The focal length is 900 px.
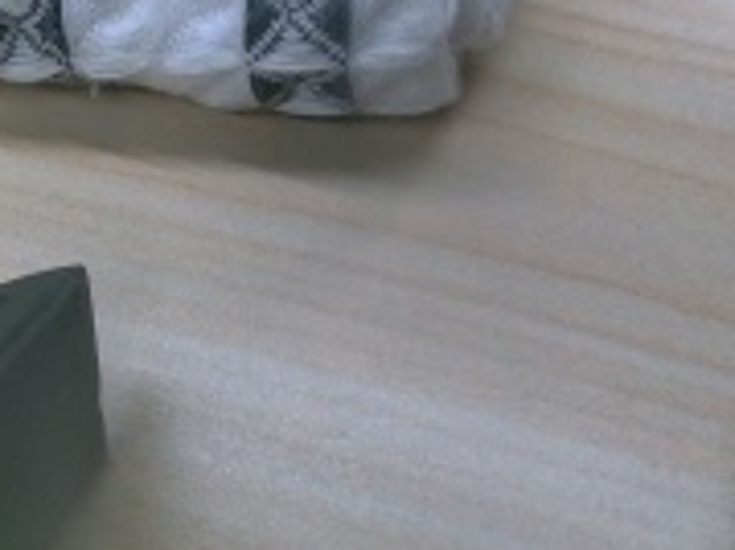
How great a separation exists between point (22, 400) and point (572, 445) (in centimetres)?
5.8

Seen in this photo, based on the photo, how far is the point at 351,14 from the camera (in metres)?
0.10

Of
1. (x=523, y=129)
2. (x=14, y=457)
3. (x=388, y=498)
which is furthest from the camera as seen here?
(x=523, y=129)

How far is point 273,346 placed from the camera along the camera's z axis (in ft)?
0.35

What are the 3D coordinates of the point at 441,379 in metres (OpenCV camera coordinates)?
(0.009, 0.012, 0.104)

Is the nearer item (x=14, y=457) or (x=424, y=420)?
(x=14, y=457)

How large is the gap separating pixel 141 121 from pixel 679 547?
8.6 cm

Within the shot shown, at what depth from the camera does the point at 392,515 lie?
0.10 metres

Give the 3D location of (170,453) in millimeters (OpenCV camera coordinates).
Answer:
(-22, 20, 100)

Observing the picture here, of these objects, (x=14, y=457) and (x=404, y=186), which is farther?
(x=404, y=186)

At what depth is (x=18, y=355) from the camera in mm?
72

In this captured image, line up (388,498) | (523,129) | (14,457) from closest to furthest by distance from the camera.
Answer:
(14,457)
(388,498)
(523,129)

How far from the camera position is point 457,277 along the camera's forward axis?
110 mm

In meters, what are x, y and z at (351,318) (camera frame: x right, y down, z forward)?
(-0.002, 0.005, 0.108)

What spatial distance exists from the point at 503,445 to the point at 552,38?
61 millimetres

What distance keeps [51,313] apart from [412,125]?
2.34 inches

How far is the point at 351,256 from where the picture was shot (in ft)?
0.37

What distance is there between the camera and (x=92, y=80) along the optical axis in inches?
4.45

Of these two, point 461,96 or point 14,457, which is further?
point 461,96

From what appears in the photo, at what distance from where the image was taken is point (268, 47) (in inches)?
4.14

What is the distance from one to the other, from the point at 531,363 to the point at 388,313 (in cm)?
1.8

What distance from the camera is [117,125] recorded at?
0.399 ft

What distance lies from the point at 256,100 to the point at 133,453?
0.05 m
